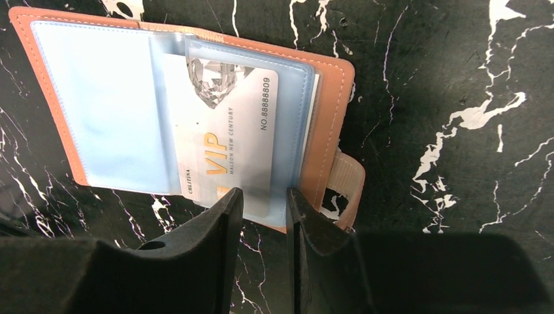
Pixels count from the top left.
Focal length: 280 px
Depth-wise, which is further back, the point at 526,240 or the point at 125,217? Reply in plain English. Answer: My answer is the point at 125,217.
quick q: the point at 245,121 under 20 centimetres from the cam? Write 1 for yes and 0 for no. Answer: 1
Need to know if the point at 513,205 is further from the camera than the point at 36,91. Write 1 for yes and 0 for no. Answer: 0
